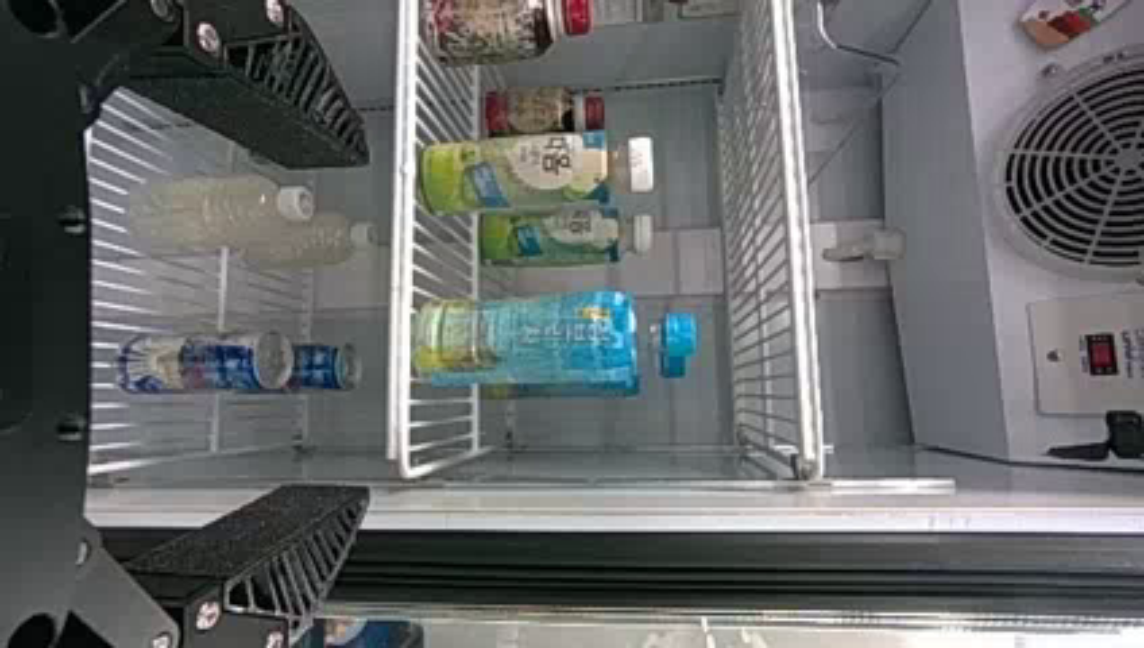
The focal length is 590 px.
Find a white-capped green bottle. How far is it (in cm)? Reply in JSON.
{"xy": [573, 236], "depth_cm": 58.7}
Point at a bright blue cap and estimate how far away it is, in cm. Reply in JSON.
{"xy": [681, 325], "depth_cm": 42.4}
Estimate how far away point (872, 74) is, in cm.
71.1
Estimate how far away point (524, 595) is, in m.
0.279
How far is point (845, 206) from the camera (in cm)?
72.8
